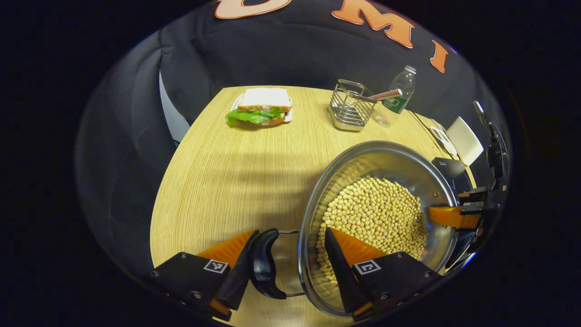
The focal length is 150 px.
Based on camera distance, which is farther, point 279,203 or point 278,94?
point 278,94

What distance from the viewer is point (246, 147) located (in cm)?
23.7

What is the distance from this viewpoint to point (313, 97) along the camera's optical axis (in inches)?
15.04

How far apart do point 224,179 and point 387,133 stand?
0.398 meters

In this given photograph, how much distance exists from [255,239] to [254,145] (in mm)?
173

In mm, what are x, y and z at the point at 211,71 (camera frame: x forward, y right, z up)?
(364, -289, 397)

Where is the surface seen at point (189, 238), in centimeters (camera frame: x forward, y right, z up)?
(13.5, -13.4, -10.9)

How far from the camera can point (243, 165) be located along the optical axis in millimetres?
215

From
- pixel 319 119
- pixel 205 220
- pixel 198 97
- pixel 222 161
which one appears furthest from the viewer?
pixel 198 97

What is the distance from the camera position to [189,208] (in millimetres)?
160

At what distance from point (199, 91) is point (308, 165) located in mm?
544

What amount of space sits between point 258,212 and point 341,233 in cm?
10.4

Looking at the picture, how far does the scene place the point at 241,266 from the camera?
73 mm

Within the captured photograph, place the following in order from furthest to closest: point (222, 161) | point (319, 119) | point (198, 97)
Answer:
point (198, 97) > point (319, 119) > point (222, 161)

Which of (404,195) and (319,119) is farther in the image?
(319,119)

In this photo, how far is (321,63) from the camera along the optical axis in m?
0.367

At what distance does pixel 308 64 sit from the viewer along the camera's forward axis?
37.6 centimetres

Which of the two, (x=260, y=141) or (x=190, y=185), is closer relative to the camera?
(x=190, y=185)

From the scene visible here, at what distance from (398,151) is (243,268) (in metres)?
0.234

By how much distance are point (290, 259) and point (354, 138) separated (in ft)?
0.919

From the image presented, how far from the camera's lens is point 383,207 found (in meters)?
0.176

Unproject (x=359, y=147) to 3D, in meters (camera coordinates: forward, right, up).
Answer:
(0.152, 0.080, 0.024)

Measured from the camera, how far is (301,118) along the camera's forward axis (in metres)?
0.305
